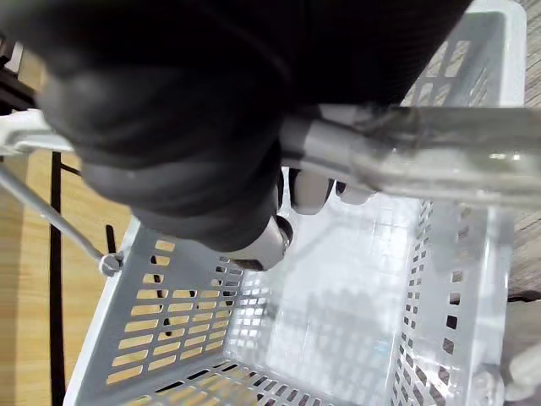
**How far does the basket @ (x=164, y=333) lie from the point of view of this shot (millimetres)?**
263

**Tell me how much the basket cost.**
Can't tell from the photo.

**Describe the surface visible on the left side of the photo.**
It is a light, yellowish surface that looks like wood.

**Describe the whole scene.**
A black and grey robotic hand reaches over a light grey plastic basket with slotted sides. A shiny, translucent greyish cylinder extends from near the hand to the right edge. Light wood-look surface shows on the left, with a greyer surface on the right.

